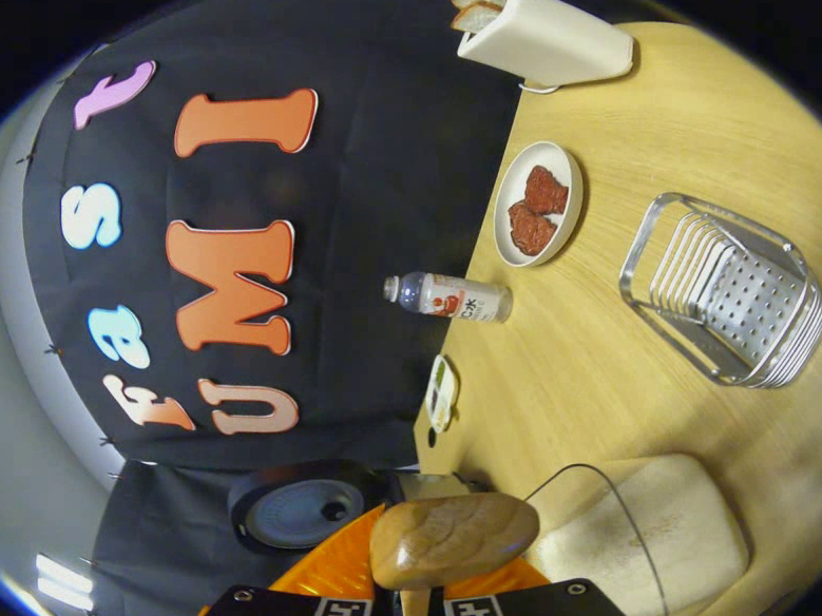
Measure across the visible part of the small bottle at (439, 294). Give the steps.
Physical size: about 19.0 cm
Edges: (384, 288), (511, 304)
Size in the image = sqrt((511 - 384)^2 + (304 - 288)^2) = 128 px
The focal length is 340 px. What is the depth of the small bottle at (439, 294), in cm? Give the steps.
Distance = focal length * physical size / size in the image = 340 * 19.0 / 128 = 50.5 cm
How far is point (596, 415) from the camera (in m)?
0.304
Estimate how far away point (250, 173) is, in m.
0.544
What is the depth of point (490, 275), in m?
0.608
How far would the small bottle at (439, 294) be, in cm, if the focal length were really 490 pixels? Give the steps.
Distance = focal length * physical size / size in the image = 490 * 19.0 / 128 = 72.7 cm
